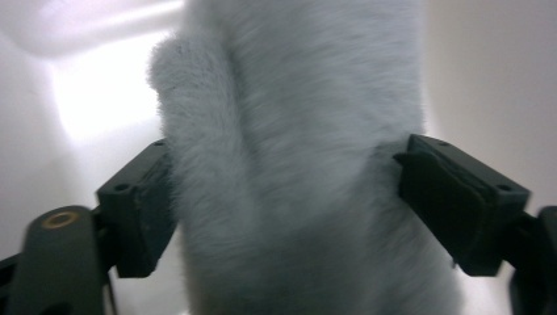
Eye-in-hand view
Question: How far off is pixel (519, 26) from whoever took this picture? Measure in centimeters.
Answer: 18.7 cm

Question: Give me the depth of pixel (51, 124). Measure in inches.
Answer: 5.2 in

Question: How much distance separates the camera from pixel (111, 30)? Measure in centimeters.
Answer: 14.0 cm

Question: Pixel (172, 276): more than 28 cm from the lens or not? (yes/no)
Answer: no

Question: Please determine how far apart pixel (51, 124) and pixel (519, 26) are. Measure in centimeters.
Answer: 27.9 cm

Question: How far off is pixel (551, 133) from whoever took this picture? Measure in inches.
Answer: 7.2 in

